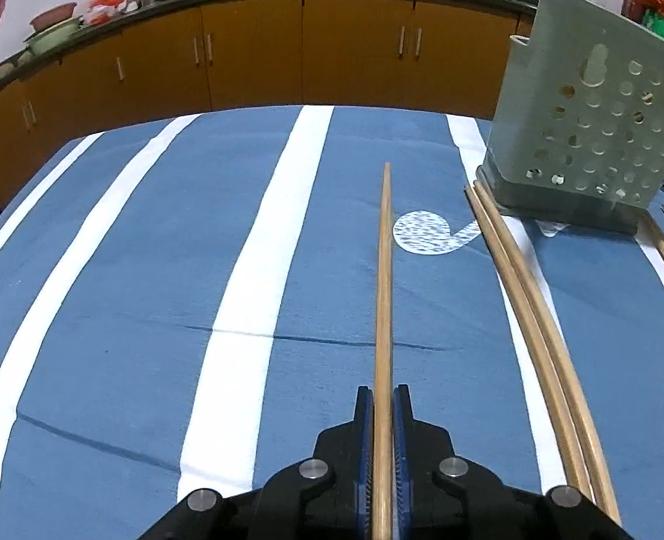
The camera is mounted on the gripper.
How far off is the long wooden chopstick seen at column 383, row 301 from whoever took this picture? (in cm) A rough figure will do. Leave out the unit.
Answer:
16
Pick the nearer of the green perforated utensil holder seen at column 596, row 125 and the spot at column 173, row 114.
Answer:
green perforated utensil holder seen at column 596, row 125
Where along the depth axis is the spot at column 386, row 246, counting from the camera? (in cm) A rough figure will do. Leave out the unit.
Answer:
18
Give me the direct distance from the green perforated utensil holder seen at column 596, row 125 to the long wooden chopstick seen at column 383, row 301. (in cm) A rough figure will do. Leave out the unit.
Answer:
16
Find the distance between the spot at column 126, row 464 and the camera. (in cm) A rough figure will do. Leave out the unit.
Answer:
11
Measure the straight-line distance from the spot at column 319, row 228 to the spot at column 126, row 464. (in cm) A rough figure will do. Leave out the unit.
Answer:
15
